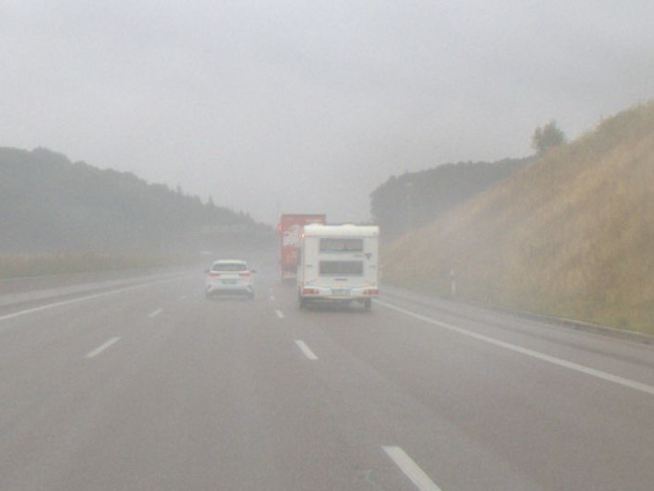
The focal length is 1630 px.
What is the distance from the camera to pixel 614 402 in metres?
18.3

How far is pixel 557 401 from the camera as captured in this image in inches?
708

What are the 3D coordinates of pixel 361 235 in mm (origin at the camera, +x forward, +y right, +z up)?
(47504, 980, 285)

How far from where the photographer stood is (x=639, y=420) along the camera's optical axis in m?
16.1

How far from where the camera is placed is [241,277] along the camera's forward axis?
59039 millimetres

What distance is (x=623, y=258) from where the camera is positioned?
182 ft

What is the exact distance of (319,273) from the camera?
47.4 metres

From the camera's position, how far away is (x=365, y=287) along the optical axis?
4744 cm

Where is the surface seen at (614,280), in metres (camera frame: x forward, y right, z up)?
(53.05, 9.25, -1.08)

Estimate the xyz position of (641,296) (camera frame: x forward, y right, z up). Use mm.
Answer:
(47510, 9060, -1411)

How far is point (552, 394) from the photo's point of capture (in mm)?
18971

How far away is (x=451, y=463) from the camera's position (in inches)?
487
